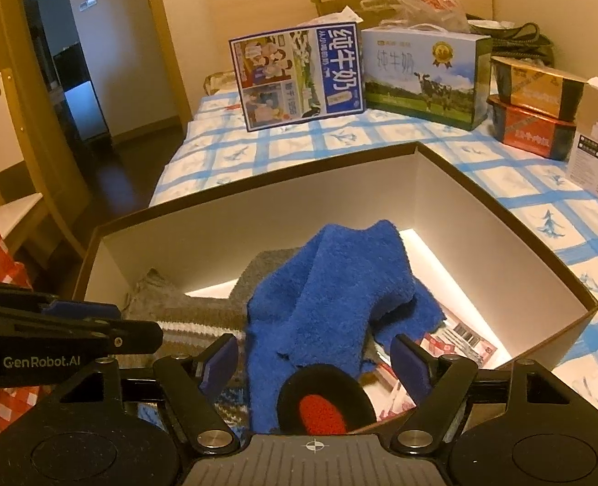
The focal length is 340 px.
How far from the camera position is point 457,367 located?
83 mm

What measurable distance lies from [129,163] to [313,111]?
194.6 cm

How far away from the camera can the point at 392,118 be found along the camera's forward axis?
719 millimetres

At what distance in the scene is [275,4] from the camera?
117.8cm

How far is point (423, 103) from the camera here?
0.67 meters

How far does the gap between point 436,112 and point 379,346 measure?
0.59 m

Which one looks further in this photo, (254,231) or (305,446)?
(254,231)

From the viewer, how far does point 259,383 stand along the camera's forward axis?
9.19 inches

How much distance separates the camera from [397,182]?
0.36 m

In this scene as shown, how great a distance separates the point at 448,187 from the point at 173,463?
0.32m

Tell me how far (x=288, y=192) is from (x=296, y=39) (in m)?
0.50

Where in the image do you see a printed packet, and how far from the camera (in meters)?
(462, 340), 0.275 meters

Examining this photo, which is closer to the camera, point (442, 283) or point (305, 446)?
point (305, 446)

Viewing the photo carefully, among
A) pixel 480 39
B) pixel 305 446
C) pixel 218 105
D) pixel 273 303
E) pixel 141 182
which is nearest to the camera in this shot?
pixel 305 446

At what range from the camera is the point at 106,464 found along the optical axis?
0.04 meters

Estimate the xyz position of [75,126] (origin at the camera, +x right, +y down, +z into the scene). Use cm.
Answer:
(-207.0, -109.1, 251.7)

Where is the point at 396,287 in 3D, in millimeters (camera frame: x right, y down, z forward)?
(76, 35, 259)

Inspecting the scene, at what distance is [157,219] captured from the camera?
0.31 m
